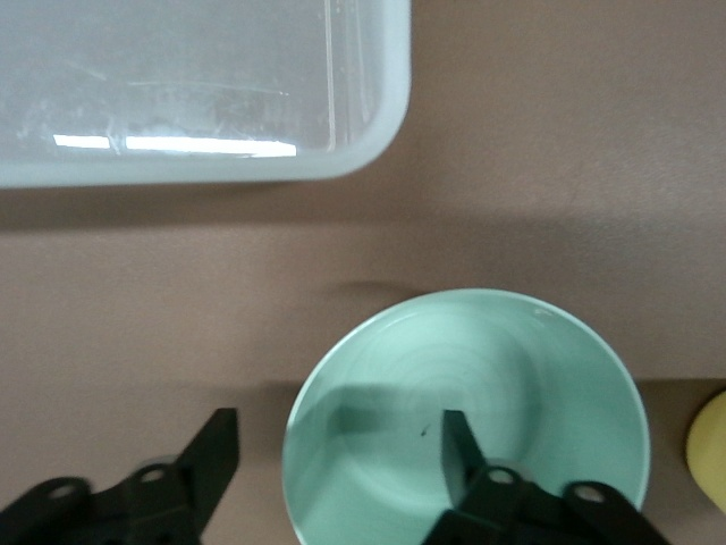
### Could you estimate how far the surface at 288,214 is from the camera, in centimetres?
Estimated at 17.2 cm.

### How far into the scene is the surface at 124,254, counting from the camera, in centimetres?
Maybe 17.2 cm.

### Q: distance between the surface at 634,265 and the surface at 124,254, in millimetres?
206 mm or so.

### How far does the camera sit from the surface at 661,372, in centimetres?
Close to 18.7 cm.

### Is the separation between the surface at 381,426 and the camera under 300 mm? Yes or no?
Yes.

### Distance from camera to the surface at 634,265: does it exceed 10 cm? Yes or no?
Yes.

